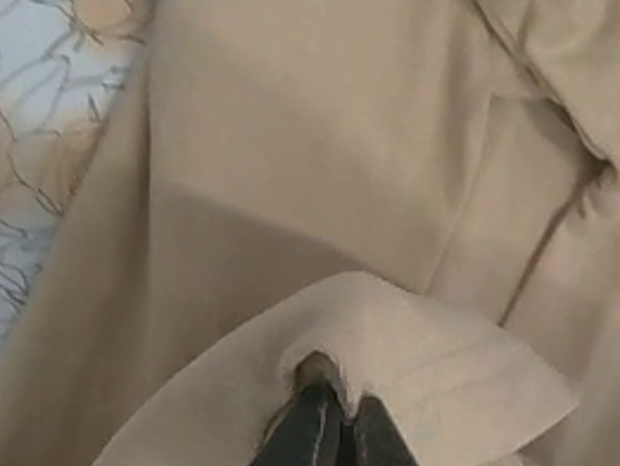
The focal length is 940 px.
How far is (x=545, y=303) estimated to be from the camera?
11.39 inches

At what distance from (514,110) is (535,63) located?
0.90 inches

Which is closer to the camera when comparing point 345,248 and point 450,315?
point 450,315

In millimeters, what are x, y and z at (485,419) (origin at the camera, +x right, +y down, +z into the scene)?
(34, 36, 178)

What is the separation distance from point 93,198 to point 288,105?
52mm

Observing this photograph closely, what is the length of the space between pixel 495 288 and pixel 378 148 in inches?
2.58

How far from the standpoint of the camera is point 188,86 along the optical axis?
220 mm

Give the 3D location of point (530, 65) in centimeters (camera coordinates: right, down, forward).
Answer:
(5.9, -4.4, 24.8)

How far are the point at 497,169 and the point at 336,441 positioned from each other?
0.536ft

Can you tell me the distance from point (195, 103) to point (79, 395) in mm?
80

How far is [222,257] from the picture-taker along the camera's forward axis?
9.29 inches

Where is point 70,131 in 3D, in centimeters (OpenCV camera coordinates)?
(-5.6, -2.3, 22.2)

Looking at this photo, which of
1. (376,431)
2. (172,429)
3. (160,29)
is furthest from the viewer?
(160,29)

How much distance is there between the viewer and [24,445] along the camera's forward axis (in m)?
0.235

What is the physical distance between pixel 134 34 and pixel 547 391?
0.125 metres

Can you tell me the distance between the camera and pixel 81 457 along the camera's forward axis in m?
0.243

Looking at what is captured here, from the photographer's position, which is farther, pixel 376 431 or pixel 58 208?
pixel 58 208

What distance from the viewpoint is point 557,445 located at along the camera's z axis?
0.974 feet

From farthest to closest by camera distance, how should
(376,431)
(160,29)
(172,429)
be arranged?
(160,29), (172,429), (376,431)

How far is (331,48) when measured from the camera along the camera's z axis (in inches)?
9.25

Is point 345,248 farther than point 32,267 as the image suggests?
Yes

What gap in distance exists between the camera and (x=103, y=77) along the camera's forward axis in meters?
0.222

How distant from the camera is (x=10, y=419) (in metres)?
0.231
